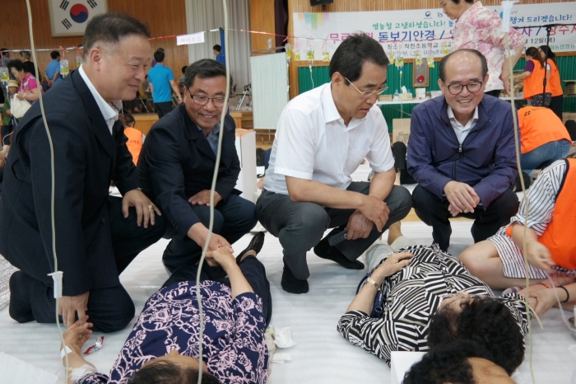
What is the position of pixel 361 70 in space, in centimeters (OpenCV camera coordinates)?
(29, -48, 192)

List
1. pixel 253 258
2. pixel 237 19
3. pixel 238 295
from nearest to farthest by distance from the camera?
1. pixel 238 295
2. pixel 253 258
3. pixel 237 19

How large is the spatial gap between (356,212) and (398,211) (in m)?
0.25

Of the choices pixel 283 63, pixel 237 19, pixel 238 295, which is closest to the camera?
pixel 238 295

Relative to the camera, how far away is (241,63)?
32.6 ft

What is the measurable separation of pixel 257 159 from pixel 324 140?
268 cm

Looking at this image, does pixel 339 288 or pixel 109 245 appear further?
pixel 339 288

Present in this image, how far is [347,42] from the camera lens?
1.97 meters

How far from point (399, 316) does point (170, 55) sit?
32.5ft

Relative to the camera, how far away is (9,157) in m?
1.67

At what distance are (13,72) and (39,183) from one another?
520cm

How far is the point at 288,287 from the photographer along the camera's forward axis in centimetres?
213

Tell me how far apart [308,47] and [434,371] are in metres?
6.94

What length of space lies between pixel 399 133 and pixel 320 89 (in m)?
4.12

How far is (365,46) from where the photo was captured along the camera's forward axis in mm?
1915

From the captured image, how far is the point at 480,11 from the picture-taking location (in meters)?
3.08

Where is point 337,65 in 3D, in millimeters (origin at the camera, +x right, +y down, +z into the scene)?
(206, -522, 1981)

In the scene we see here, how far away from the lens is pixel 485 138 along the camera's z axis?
225cm

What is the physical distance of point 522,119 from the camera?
138 inches

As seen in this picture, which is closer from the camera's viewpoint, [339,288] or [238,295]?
[238,295]

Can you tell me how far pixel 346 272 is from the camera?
2.32 m

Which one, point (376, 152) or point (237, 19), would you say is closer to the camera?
point (376, 152)

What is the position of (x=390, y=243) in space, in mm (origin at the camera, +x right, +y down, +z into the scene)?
(523, 262, 2445)
